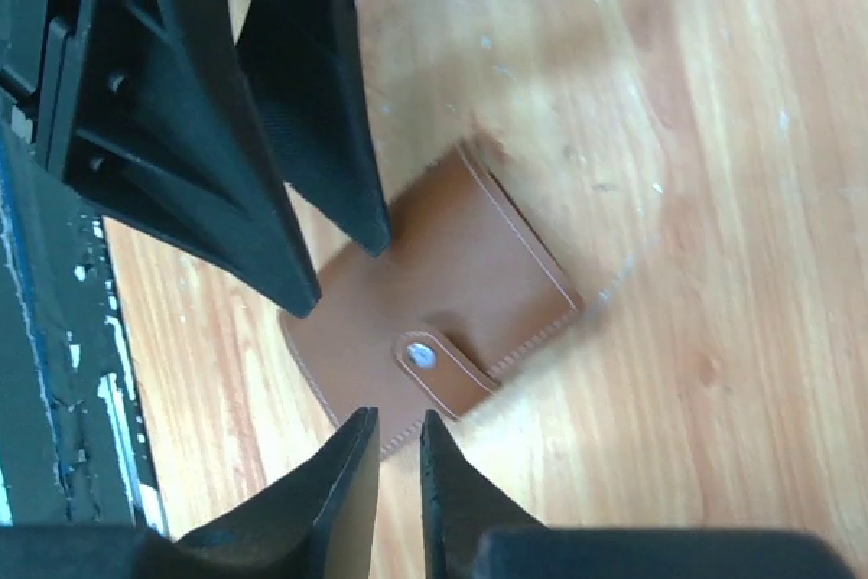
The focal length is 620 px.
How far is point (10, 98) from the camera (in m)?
0.163
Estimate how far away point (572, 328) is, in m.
0.224
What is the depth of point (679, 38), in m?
0.201
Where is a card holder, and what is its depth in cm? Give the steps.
Position in the image: (423, 325)
Endpoints: (325, 408), (525, 220)
Span in pixels = sqrt((525 - 325)**2 + (408 - 220)**2) = 274 px
Real span ~ 10.4 cm
Depth = focal length * real span / span in pixels = 620 * 10.4 / 274 = 23.5 cm
